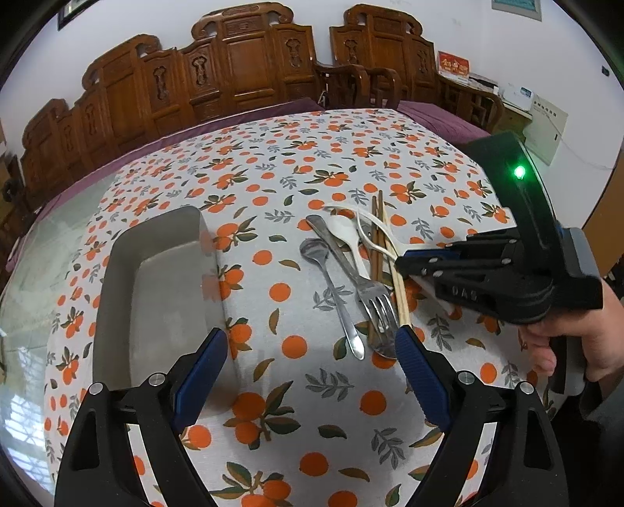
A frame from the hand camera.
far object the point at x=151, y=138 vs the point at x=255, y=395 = the point at x=151, y=138
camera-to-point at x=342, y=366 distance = 0.183 m
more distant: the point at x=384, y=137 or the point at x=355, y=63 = the point at x=355, y=63
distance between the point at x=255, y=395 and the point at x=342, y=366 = 0.075 m
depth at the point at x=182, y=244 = 0.268 m
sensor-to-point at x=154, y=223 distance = 0.234 m
